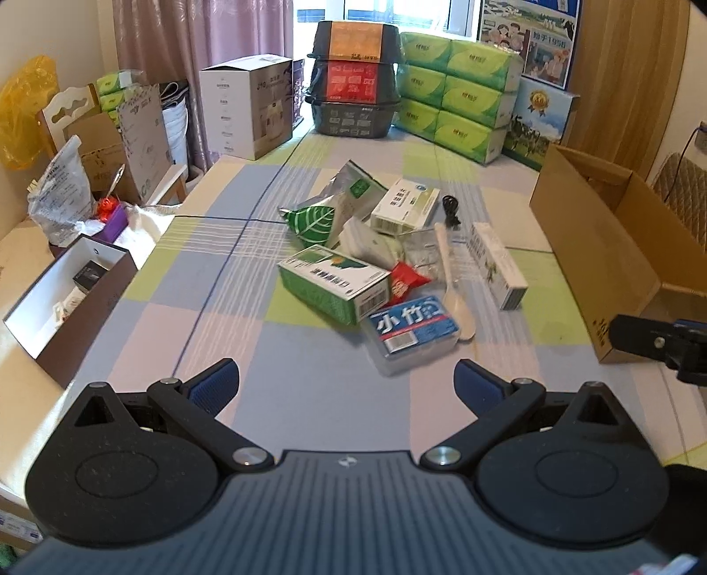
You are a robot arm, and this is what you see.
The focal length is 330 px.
distance from the red packet seen at x=407, y=281 to the narrow white box seen at x=499, y=263: 122 mm.
distance from the green box seen at x=334, y=283 to the counter seen at x=309, y=398: 106 mm.
distance from the point at x=268, y=255 to the point at x=295, y=42: 1384 mm.
distance from the point at x=549, y=215 to the point at x=283, y=53: 1404 mm.
distance from the point at x=212, y=24 to the point at x=84, y=354: 1498 mm.
depth to the green box seen at x=334, y=283: 303 mm.
the point at x=549, y=215 rearward offset from the red packet seen at x=407, y=281: 118 mm.
